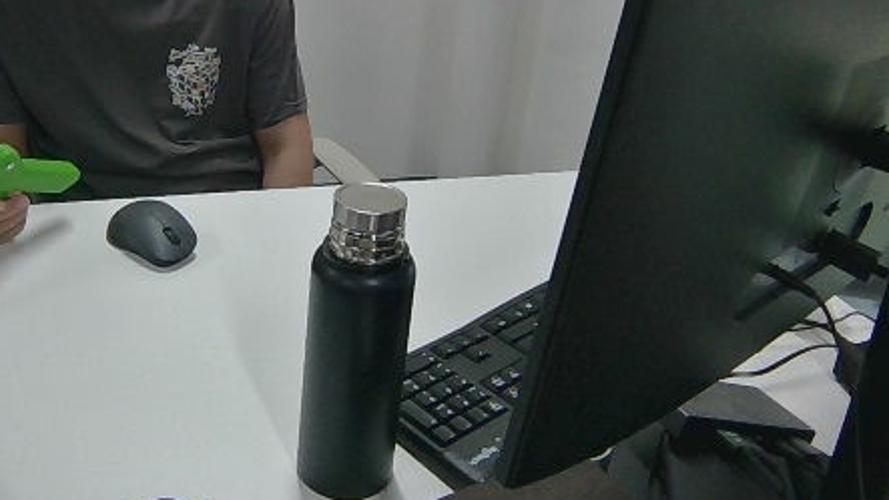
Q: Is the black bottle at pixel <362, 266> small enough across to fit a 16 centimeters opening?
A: Yes
